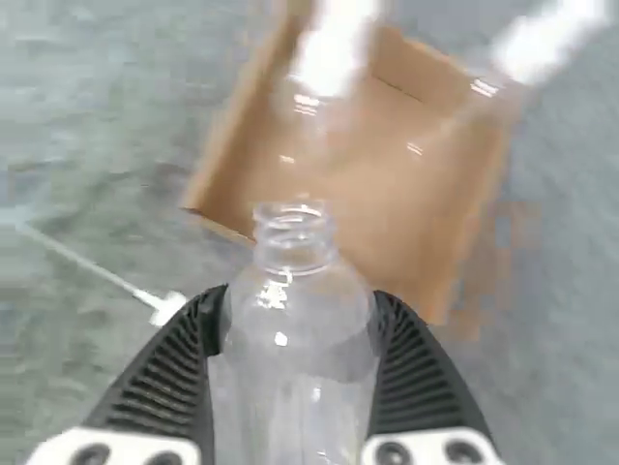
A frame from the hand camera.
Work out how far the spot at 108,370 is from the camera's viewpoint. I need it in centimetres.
26.4
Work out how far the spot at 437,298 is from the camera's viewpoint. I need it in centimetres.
25.2
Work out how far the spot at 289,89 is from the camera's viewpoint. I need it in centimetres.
30.8
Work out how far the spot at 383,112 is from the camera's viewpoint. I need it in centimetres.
32.2
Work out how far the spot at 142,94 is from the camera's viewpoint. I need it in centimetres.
29.7
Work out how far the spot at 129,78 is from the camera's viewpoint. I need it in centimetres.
29.7
